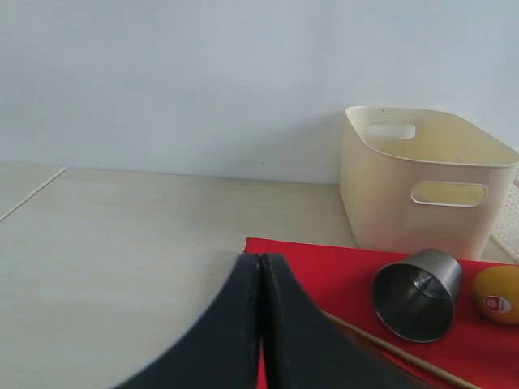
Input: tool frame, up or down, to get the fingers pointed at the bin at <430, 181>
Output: down
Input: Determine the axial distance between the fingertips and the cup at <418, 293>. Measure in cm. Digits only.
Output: 24.2
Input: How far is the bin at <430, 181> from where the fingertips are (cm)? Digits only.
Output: 36.0
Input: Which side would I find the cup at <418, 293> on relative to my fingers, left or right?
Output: right
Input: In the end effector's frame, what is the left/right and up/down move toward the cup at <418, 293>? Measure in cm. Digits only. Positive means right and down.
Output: (16.2, 18.5)
